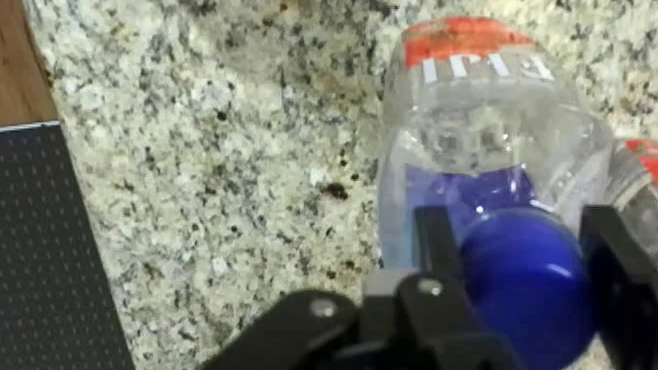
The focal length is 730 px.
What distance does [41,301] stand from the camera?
1.454m

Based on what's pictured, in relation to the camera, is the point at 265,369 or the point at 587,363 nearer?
the point at 265,369

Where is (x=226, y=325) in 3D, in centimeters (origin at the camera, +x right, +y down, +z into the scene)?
(-5.6, 7.8, 41.1)

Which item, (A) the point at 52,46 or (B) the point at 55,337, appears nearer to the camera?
(A) the point at 52,46

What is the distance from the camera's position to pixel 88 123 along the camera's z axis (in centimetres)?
37.2

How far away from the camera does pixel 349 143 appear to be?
363 millimetres

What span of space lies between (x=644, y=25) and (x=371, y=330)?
264 mm

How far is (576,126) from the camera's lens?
0.185 m

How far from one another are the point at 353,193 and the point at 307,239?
0.118 feet

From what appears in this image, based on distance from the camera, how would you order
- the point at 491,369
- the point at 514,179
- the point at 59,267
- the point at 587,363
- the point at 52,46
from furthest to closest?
the point at 59,267
the point at 587,363
the point at 52,46
the point at 514,179
the point at 491,369

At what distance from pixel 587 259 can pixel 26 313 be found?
4.826 feet

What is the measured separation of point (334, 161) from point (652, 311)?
250 millimetres

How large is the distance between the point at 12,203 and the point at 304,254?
1136mm

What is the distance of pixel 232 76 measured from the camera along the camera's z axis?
1.167 ft

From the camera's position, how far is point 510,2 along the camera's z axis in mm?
329

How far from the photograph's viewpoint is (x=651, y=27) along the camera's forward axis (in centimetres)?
32.7

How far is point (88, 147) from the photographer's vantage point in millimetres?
377

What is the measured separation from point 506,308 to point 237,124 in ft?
0.799

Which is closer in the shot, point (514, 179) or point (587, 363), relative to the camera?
point (514, 179)

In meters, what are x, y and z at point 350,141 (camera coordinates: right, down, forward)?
(0.011, -0.021, 0.362)

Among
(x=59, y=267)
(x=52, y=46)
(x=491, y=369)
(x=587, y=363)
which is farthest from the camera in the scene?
(x=59, y=267)

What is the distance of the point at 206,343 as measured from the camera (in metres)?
0.416

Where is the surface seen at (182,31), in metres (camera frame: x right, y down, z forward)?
(-0.068, -0.072, 0.350)
